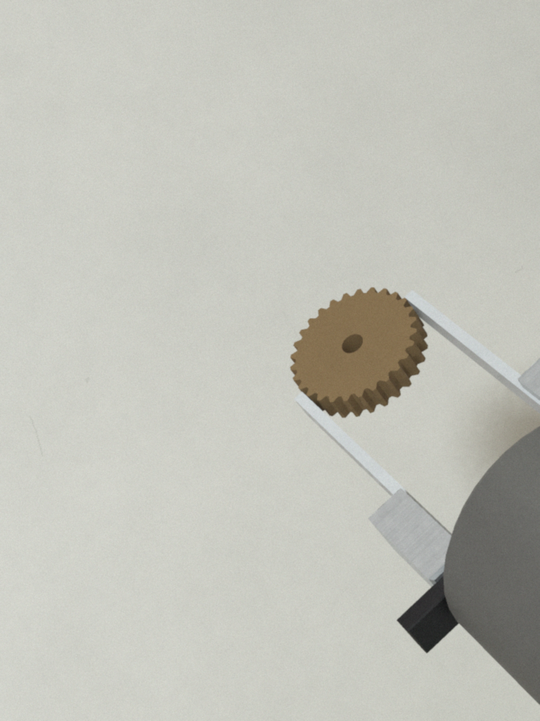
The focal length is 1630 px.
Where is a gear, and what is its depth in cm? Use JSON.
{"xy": [359, 352], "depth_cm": 54.4}
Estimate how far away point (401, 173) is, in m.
0.745
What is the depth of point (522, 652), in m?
0.431
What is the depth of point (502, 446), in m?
0.714
